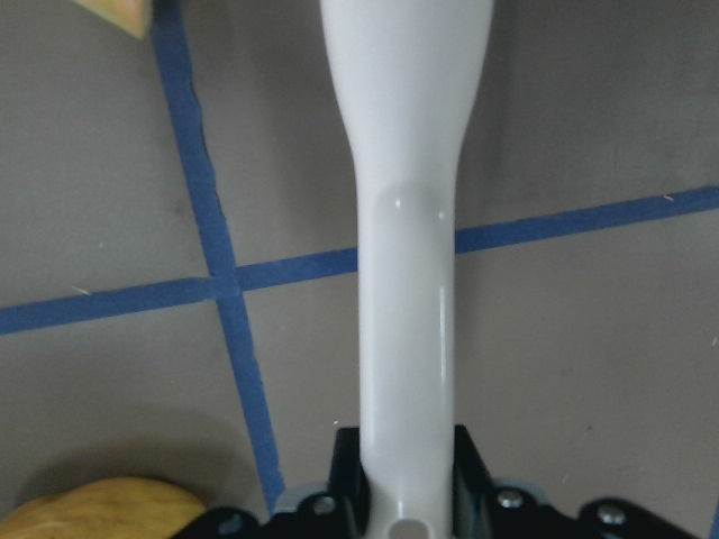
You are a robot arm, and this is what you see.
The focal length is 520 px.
Query: What is the distance between the surface at <470, 234> and the surface at <361, 89>, measured point to point?
Result: 9.6 cm
Query: What is the distance between the camera and the surface at <284, 289>?
Result: 19.5 cm
Query: What's the distance to the surface at <470, 234> from the camera position?
Result: 20.0 cm
